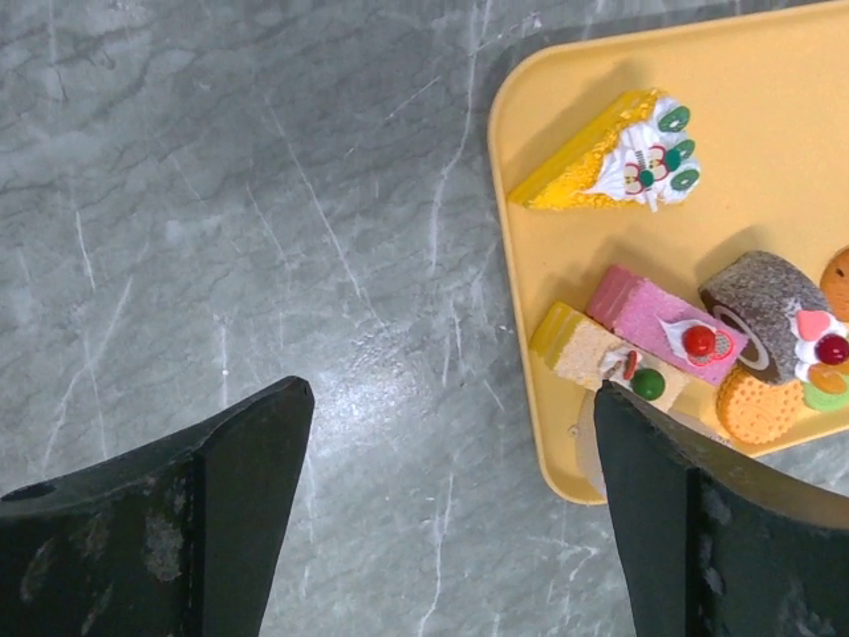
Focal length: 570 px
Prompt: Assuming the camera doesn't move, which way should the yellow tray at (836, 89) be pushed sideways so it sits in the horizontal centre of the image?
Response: left

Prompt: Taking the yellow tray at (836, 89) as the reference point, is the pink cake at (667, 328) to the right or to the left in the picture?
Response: left

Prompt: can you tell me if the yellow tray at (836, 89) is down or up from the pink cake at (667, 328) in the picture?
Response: up

